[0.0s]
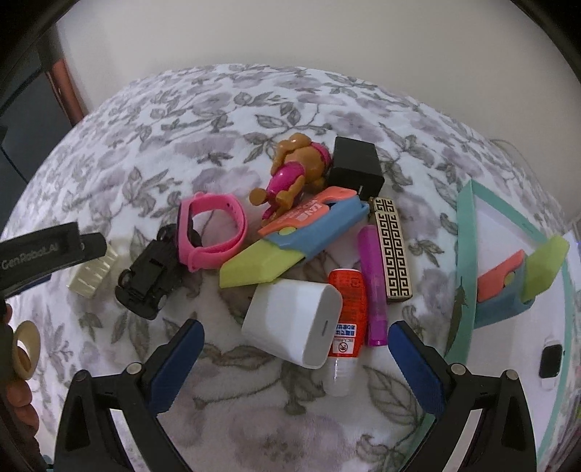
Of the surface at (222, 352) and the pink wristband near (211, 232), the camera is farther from the pink wristband near (211, 232).
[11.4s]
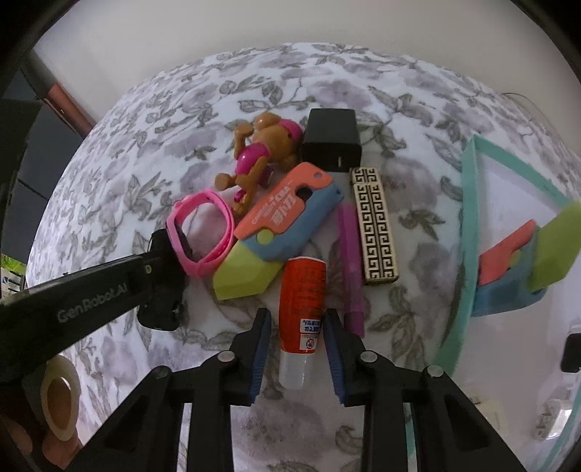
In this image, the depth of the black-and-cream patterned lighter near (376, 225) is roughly 0.128m.
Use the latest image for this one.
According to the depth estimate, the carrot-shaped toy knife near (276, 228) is 0.133m from the camera.
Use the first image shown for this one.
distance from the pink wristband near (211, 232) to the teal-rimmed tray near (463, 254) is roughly 0.204m
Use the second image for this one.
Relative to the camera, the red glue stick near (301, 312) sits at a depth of 0.109m.
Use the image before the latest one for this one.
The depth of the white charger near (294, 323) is 0.102m.
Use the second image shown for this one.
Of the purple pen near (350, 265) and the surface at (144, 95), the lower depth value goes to the purple pen near (350, 265).
